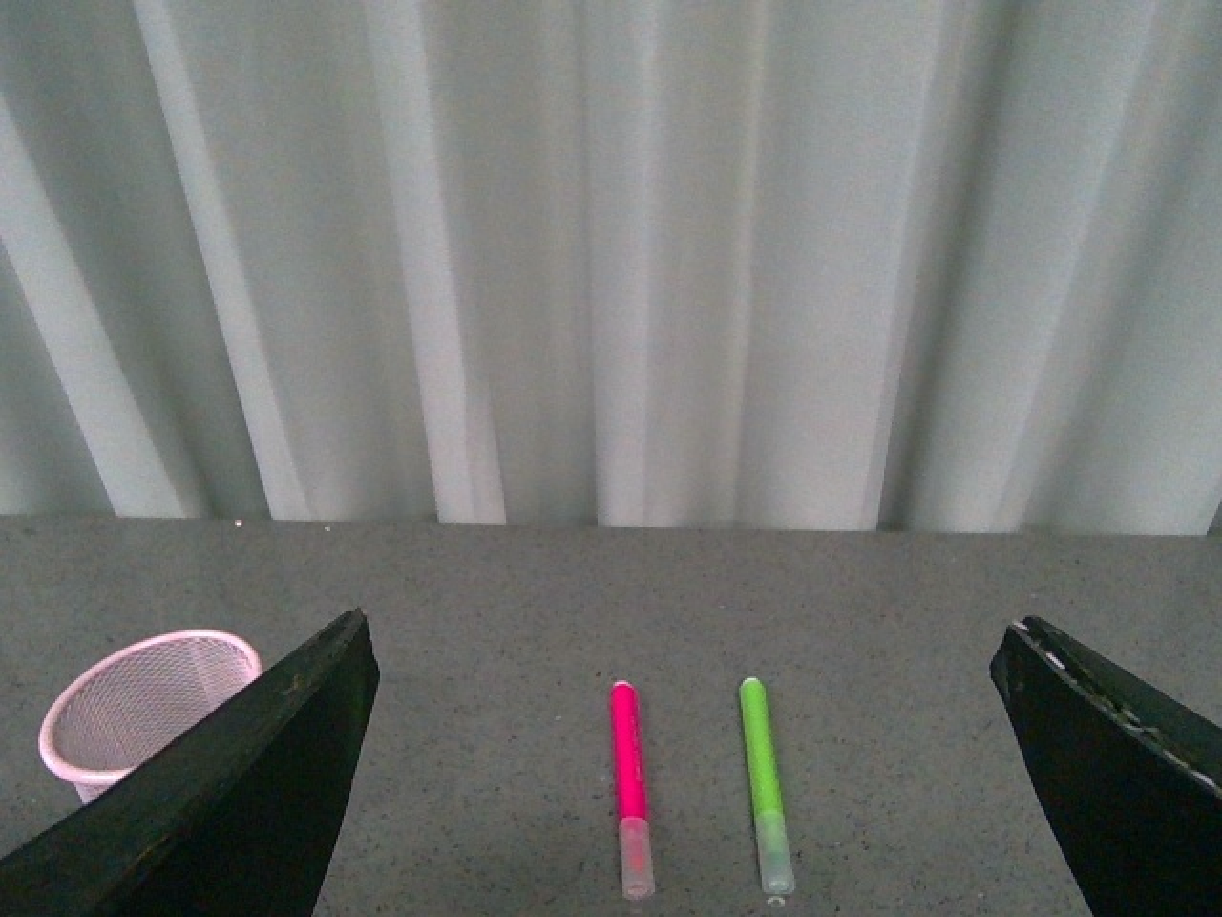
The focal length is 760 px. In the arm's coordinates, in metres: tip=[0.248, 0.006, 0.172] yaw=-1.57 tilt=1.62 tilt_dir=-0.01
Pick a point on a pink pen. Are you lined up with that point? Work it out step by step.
Pink pen: at (629, 784)
Where the gripper would land if lowered straight down: below the image
Error right in the image ~ -0.006 m
Error up in the image ~ 0.211 m
Image right, in the arm's axes = (cos(yaw), sin(yaw)) = (cos(-1.57), sin(-1.57)) = (0.001, -1.000)
Image up, in the arm's axes = (-sin(yaw), cos(yaw)) = (1.000, 0.001)
Move = error right * image right + error up * image up = -0.006 * (0.001, -1.000) + 0.211 * (1.000, 0.001) = (0.211, 0.006) m
Goal = tip + move = (0.248, 0.006) + (0.211, 0.006) = (0.459, 0.012) m
Distance to move = sqrt(0.211**2 + 0.006**2) = 0.211 m
Lined up (within 0.02 m)? 0.211 >= 0.02, so no
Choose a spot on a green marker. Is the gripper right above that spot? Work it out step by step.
Green marker: at (766, 782)
Where the gripper would land if lowered straight down: below the image
Error right in the image ~ 0.069 m
Error up in the image ~ 0.210 m
Image right, in the arm's axes = (cos(yaw), sin(yaw)) = (cos(-1.57), sin(-1.57)) = (0.001, -1.000)
Image up, in the arm's axes = (-sin(yaw), cos(yaw)) = (1.000, 0.001)
Move = error right * image right + error up * image up = 0.069 * (0.001, -1.000) + 0.210 * (1.000, 0.001) = (0.210, -0.069) m
Goal = tip + move = (0.248, 0.006) + (0.210, -0.069) = (0.458, -0.063) m
Distance to move = sqrt(0.210**2 + (-0.069)**2) = 0.221 m
Lined up (within 0.02 m)? 0.221 >= 0.02, so no
